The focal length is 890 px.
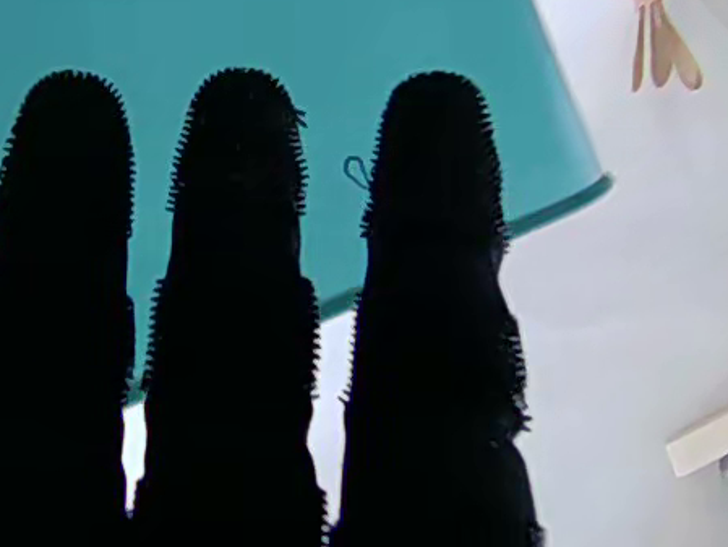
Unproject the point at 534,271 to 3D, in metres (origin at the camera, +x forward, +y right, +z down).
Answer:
(0.713, 0.126, -0.004)

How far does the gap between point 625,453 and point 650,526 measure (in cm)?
5.8

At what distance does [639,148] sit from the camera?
0.752m

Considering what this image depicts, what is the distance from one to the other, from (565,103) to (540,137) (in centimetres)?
1.7

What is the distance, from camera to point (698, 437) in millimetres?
761

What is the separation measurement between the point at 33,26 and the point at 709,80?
69.0 cm

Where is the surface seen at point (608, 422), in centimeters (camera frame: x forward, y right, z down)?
(73.1, 18.0, 10.9)

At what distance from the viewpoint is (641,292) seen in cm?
74.6

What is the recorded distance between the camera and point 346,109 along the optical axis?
9.62 inches

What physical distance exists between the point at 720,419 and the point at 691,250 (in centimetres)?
13.3

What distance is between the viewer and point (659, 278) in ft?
2.471

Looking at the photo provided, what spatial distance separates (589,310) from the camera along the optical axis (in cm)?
72.8

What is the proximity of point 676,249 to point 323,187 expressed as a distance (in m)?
0.582

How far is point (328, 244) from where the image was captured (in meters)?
0.236

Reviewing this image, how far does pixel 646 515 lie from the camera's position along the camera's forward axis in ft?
2.431

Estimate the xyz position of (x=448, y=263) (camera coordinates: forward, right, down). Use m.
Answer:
(0.108, 0.009, -0.001)

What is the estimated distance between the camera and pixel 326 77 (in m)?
0.242

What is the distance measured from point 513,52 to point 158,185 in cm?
12.2
